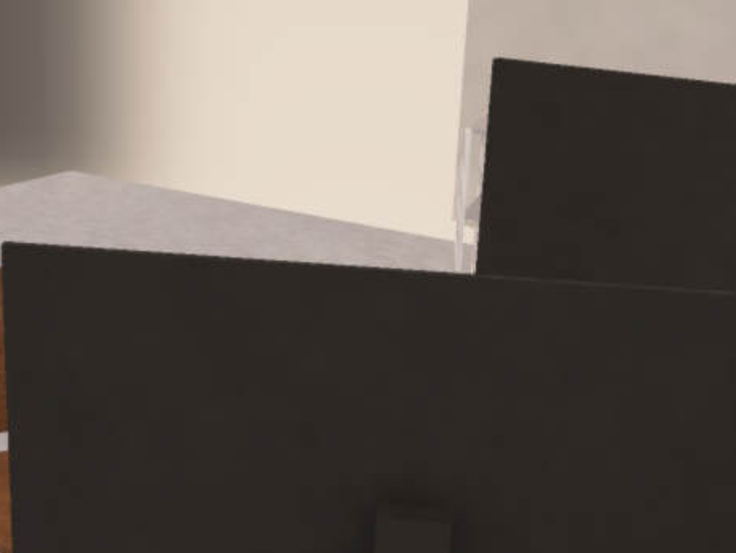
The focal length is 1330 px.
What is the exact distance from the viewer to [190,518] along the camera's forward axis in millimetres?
999

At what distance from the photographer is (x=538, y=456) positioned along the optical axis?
0.964m

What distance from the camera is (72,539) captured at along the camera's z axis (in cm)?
101.1

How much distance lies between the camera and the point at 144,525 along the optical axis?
100.3 cm

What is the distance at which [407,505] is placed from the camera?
980mm

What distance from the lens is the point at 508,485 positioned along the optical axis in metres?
0.972

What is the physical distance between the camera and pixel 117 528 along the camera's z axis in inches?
39.60

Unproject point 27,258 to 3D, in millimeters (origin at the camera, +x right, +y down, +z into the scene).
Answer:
(-243, -13, 951)

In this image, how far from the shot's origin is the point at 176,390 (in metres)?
0.971

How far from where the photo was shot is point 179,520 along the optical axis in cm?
100.0

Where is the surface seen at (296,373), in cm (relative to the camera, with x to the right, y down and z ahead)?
(-5.2, 7.0, 96.0)
